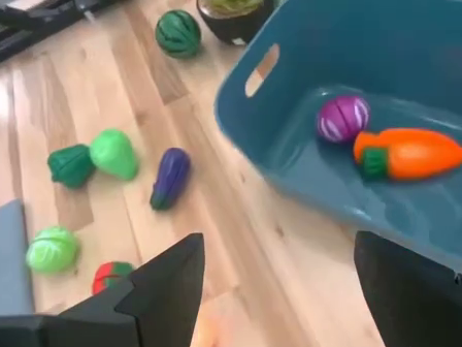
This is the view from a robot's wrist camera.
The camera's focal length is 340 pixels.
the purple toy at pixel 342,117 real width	5.0 centimetres
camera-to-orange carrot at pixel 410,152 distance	30.8 centimetres
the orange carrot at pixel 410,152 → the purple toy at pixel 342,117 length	7.2 centimetres
